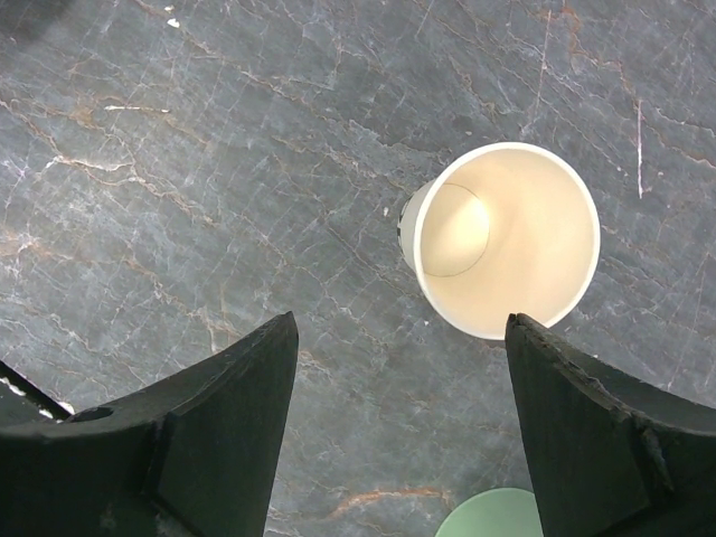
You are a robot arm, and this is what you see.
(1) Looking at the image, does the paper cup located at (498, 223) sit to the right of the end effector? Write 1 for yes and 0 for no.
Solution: 1
